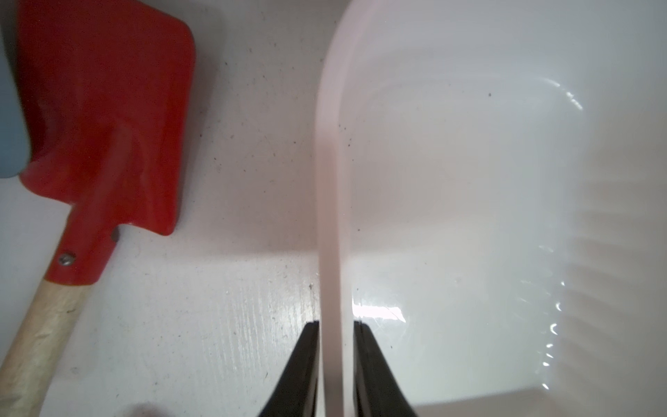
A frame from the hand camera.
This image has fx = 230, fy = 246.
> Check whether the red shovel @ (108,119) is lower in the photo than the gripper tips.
No.
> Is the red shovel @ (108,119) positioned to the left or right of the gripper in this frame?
Left.
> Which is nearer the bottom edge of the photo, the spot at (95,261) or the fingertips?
The fingertips.
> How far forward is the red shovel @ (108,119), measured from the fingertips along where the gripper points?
Approx. 4.9 cm.
